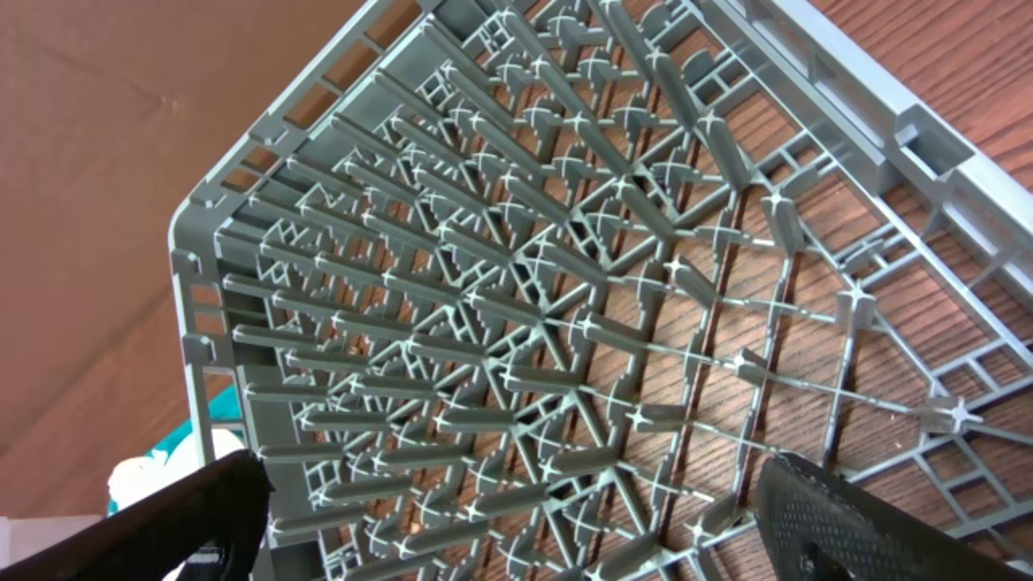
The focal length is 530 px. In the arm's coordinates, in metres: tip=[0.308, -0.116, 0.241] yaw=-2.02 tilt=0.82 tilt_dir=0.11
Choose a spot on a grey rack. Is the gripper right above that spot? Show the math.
Grey rack: pixel (378, 413)
Where the gripper would land: (719, 440)
Gap right in the picture: about -0.251 m
Gap up in the picture: about 0.013 m
Picture right, in the arm's axes = (cos(yaw), sin(yaw)) = (cos(-2.02), sin(-2.02)) = (-0.434, -0.901)
Picture up, in the arm's axes = (-sin(yaw), cos(yaw)) = (0.901, -0.434)
Move = gap right * picture right + gap up * picture up = -0.251 * (-0.434, -0.901) + 0.013 * (0.901, -0.434) = (0.121, 0.221) m
New position = tip + move = (0.308, -0.116) + (0.121, 0.221) = (0.429, 0.105) m
Length of the move = sqrt(0.121^2 + 0.221^2) = 0.252 m
Lined up (within 0.02 m)? 0.252 >= 0.02, so no
